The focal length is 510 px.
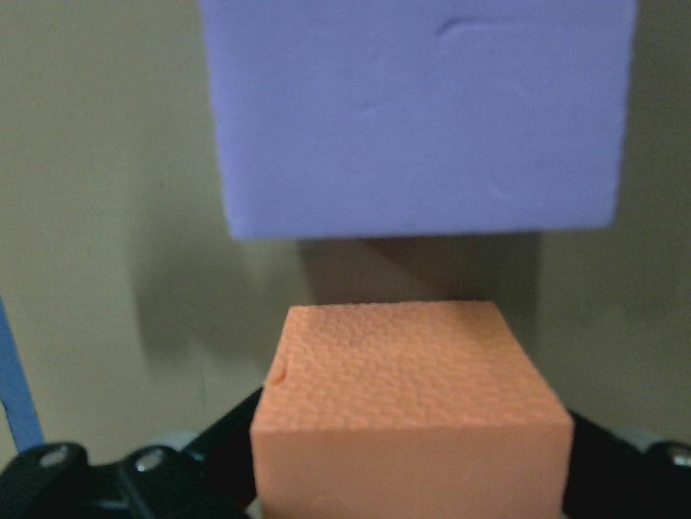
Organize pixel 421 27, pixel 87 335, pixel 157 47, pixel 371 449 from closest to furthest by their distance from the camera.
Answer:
pixel 421 27 < pixel 371 449 < pixel 157 47 < pixel 87 335

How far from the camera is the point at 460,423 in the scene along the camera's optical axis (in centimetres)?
9.1

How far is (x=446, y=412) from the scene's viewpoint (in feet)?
0.309

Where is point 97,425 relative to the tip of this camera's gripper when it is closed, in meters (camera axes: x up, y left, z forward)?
(-0.015, 0.093, 0.001)

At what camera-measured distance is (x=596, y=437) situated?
4.11 inches

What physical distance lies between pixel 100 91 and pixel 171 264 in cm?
4.9

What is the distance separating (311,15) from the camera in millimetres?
71

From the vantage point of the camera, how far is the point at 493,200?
0.257ft

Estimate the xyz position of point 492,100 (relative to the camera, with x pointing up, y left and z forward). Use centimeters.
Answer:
(2.3, -2.0, 7.4)

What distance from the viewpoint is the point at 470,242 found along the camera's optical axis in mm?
142

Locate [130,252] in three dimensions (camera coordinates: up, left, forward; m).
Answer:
(0.001, 0.064, 0.143)

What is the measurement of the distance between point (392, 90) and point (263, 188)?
0.080 feet

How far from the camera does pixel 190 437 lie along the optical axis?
0.363ft

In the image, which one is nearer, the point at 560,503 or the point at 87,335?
the point at 560,503

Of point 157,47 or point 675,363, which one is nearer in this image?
point 157,47

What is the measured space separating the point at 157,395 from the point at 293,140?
4.45 inches

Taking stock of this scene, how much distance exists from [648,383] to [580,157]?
11.1 centimetres

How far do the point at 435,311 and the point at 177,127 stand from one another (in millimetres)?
85

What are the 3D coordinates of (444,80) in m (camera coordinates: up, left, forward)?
(0.026, -0.013, 0.074)

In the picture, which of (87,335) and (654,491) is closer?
(654,491)

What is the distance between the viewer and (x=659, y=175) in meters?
0.137

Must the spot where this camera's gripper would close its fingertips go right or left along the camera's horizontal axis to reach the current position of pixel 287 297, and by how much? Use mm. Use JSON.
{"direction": "left", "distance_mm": 31}

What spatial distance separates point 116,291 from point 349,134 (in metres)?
0.103

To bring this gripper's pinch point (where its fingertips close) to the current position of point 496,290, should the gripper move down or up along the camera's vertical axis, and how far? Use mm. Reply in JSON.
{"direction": "up", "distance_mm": 29}

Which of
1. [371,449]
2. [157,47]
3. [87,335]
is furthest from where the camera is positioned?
[87,335]

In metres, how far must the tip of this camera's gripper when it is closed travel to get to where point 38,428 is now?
0.113

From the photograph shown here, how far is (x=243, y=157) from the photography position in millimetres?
77
